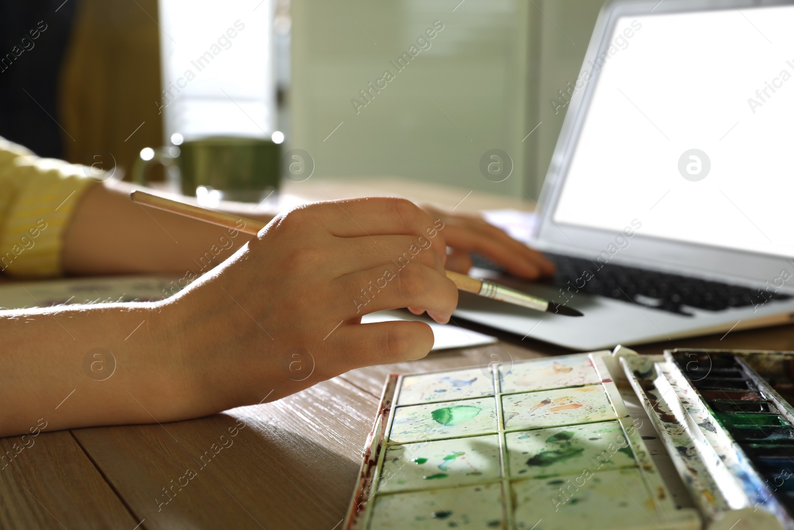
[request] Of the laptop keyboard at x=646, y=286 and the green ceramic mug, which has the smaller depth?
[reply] laptop keyboard
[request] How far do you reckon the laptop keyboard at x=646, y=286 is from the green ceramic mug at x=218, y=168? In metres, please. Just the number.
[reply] 0.356
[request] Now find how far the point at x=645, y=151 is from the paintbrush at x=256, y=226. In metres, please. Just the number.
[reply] 0.311
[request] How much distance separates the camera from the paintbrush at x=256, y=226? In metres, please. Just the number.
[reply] 0.462
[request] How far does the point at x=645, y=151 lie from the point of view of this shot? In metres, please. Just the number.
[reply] 0.675
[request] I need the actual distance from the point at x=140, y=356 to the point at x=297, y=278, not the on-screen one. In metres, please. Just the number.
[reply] 0.075
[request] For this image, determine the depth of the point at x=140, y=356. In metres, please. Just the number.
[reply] 0.443
